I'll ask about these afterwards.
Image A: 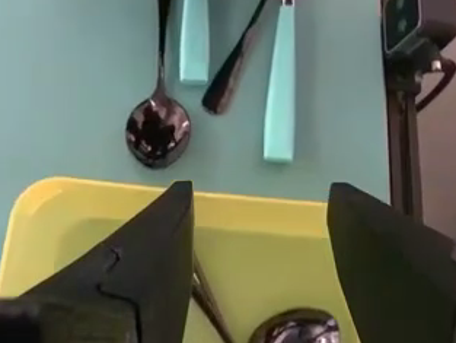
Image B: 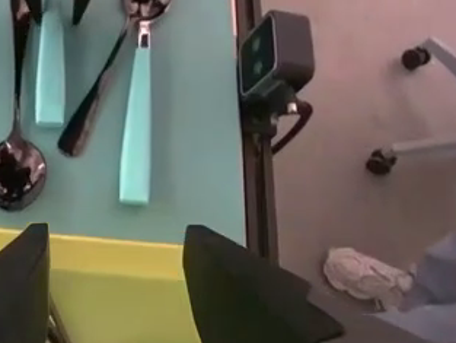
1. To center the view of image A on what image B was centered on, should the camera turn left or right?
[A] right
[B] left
A
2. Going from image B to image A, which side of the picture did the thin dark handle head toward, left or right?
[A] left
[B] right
B
